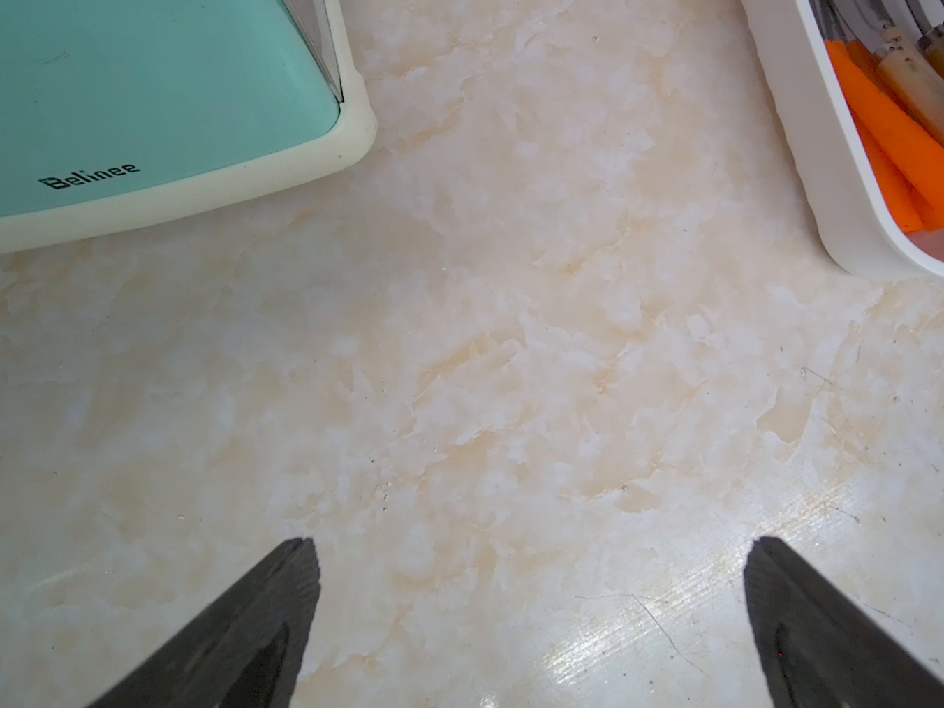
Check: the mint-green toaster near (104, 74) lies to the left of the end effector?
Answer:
Yes.
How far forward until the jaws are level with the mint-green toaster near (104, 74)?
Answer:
Approximately 14.9 cm.
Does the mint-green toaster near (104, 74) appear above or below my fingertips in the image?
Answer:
Above.
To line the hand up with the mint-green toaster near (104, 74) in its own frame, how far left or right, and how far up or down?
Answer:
17.3 cm left and 7.9 cm up.
